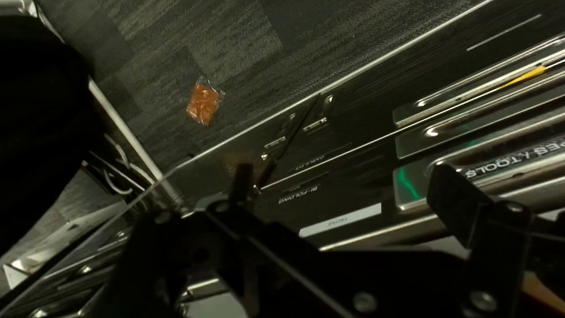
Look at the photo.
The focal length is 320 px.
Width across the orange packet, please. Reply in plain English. Maybe 111 millimetres.
